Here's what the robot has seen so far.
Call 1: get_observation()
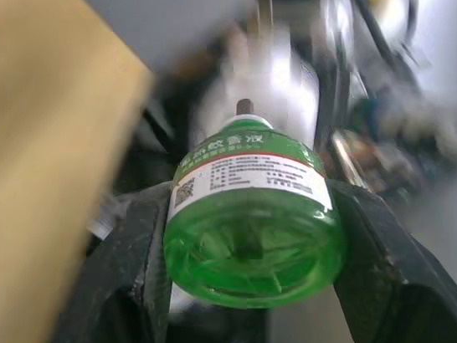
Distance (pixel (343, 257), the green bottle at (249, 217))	24 mm
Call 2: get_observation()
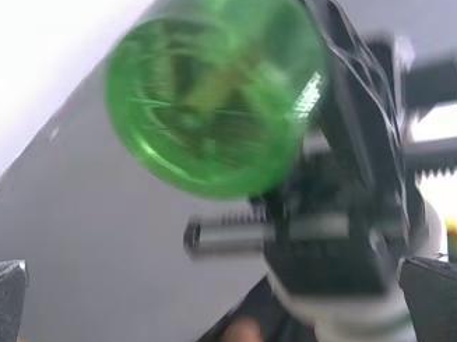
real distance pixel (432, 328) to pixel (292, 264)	90 mm
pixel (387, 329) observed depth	207 mm
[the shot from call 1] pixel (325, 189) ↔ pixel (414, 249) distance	22 mm
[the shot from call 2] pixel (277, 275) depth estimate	191 mm
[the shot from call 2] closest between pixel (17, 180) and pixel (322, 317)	pixel (322, 317)
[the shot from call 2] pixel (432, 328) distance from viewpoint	96 mm
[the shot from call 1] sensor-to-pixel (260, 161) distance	72 mm
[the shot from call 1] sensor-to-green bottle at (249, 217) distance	67 mm
